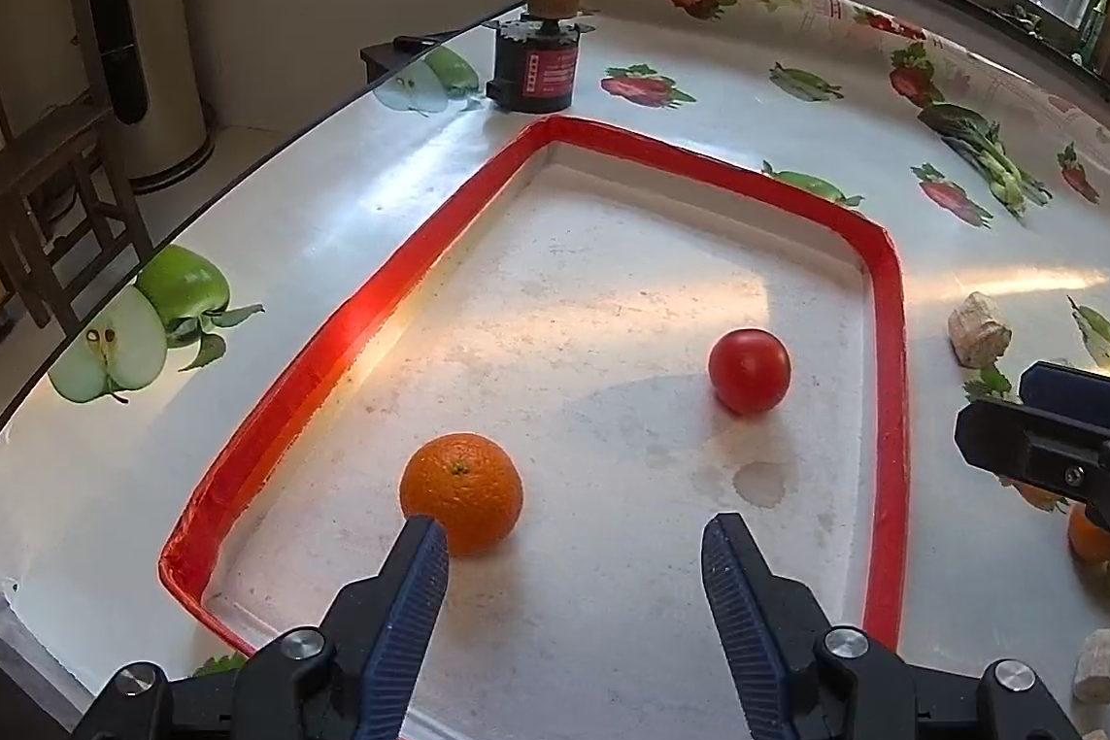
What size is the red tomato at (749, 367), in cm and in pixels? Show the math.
Real size ≈ 3.4 cm
Endpoints: (749, 327), (749, 419)
Size in the image = 419 - 327 = 92 px
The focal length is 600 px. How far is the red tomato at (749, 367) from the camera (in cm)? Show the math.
Depth = focal length * real size / size in the image = 600 * 3.4 / 92 = 22.2 cm
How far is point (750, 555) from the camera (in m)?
0.100
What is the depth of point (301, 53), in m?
1.519
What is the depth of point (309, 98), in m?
1.646
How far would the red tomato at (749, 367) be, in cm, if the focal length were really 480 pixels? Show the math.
Depth = focal length * real size / size in the image = 480 * 3.4 / 92 = 17.7 cm
